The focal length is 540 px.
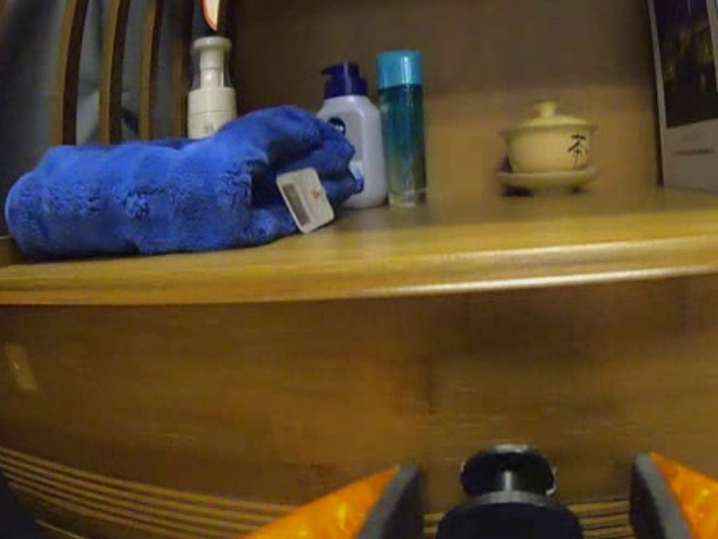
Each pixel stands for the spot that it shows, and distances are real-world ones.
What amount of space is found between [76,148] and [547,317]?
0.876ft

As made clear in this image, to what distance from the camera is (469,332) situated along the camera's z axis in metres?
0.156

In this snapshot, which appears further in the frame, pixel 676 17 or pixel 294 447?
pixel 676 17

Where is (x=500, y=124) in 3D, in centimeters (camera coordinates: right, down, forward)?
(13.0, -16.1, 48.6)

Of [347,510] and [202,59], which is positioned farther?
[202,59]

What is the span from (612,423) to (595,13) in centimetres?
47.2

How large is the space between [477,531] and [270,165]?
20.7cm

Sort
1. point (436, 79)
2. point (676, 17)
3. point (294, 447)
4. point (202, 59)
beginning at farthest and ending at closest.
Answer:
point (436, 79), point (202, 59), point (676, 17), point (294, 447)

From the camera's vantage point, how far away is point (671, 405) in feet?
0.470

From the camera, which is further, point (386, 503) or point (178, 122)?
point (178, 122)

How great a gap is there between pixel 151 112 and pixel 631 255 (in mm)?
397

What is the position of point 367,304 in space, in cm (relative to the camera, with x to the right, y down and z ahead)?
(0.2, 1.2, 16.2)

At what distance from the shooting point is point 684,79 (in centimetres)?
34.7

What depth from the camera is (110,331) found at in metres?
0.193

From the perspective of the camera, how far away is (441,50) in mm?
484

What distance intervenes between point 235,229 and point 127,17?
0.275 m

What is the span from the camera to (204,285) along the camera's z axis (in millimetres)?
182

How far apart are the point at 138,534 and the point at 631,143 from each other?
0.526m

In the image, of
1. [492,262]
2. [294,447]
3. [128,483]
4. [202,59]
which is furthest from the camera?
[202,59]

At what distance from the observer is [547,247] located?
0.154 m

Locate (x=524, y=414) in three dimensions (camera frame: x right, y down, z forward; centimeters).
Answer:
(4.9, 5.2, 15.5)

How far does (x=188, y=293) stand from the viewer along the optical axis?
182 mm

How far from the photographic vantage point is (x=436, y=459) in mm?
165
